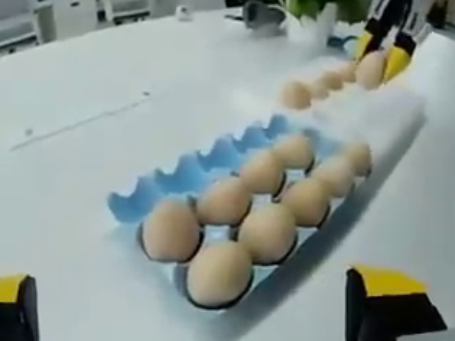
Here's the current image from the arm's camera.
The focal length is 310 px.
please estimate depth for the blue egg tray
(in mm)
296 millimetres
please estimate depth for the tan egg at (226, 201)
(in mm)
229 millimetres
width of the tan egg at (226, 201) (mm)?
41 millimetres
